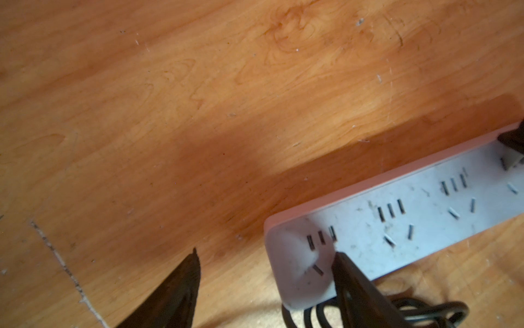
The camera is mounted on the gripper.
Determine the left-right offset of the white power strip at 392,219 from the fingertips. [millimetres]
Roughly 68 millimetres to the right.
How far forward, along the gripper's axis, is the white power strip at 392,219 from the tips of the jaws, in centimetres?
Something like 1.2 centimetres.
